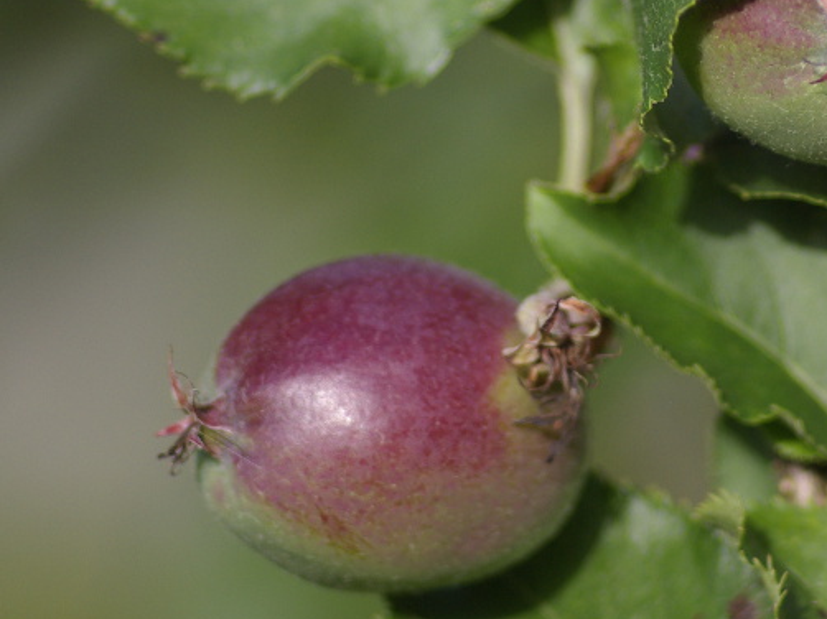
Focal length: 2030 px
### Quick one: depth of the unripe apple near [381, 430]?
149 mm

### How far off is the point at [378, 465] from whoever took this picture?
148 mm

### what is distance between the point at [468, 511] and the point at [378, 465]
8 mm

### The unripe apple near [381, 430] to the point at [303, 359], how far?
8 mm

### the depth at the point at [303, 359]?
151 mm

